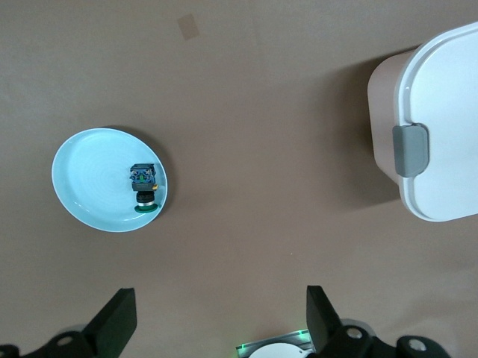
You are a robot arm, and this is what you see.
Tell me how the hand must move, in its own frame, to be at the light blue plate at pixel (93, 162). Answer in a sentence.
Head 23.5 centimetres left, 6.8 centimetres up and 31.9 centimetres forward.
